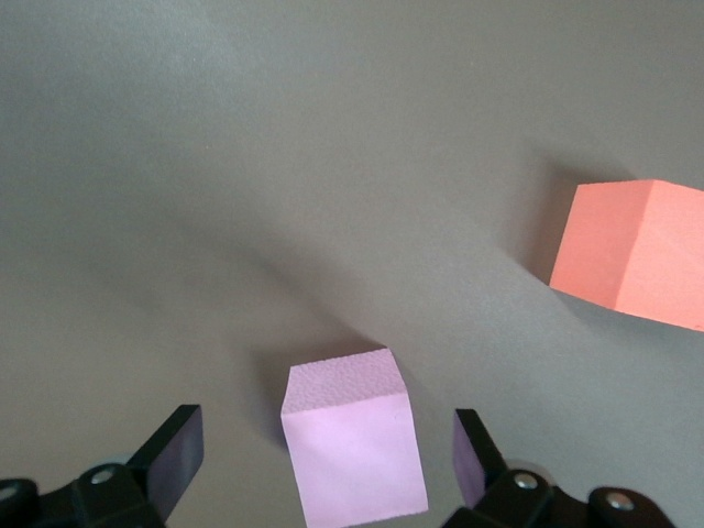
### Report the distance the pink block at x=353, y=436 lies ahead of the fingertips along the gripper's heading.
2.9cm

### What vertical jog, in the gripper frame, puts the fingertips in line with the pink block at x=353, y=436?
1.7cm down

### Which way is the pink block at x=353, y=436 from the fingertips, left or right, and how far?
0.9cm right

